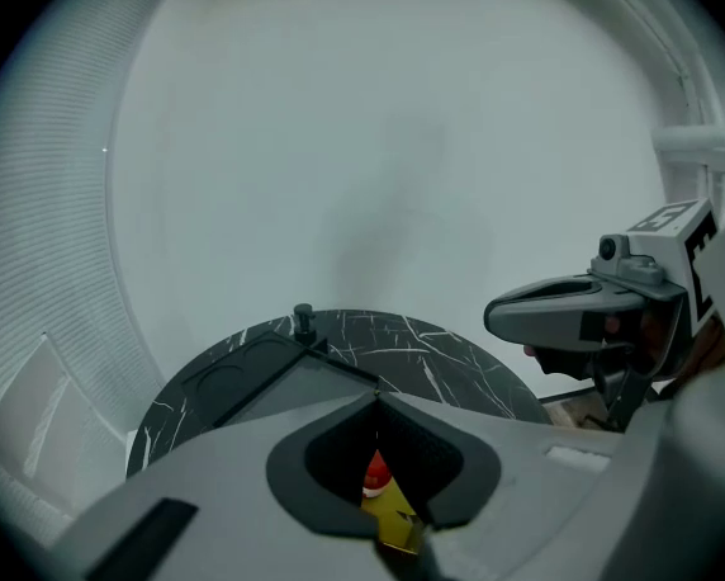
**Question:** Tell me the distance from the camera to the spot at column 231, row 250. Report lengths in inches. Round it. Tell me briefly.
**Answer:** It's 27 inches away.

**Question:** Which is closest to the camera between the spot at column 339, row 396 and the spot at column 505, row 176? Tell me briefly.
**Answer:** The spot at column 339, row 396 is the nearer one.

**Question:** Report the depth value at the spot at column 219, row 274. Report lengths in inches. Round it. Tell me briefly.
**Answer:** Roughly 28 inches.

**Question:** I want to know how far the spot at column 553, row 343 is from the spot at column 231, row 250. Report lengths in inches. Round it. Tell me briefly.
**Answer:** Looks like 35 inches.

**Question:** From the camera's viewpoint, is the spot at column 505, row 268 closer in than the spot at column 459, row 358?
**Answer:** no

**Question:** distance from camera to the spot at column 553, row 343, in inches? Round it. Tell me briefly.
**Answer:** Estimated at 3 inches.

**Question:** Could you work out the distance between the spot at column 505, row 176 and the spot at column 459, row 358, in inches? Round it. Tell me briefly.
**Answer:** Around 25 inches.

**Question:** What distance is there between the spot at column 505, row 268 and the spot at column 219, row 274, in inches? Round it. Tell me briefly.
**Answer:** Roughly 44 inches in a straight line.

